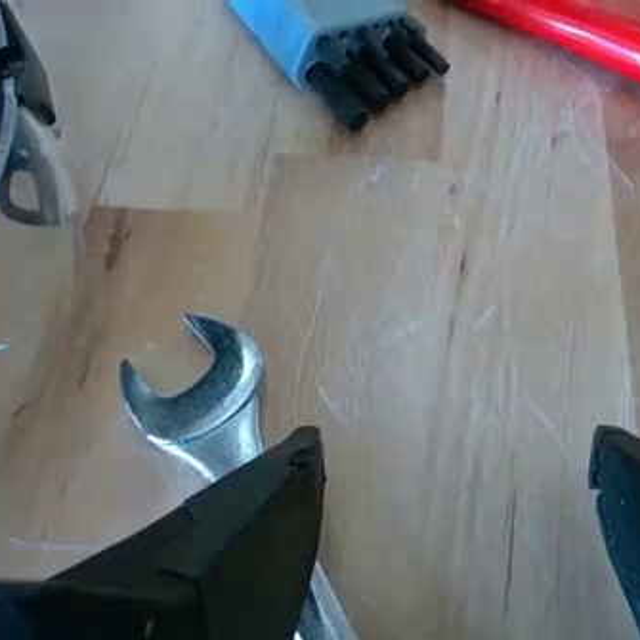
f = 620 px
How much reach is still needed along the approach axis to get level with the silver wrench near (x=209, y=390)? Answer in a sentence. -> The fingertips would draw level with the silver wrench near (x=209, y=390) after a forward move of 2 centimeters.
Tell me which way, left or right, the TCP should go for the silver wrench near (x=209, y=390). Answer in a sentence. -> The side of the gripper that the silver wrench near (x=209, y=390) is on is the left.
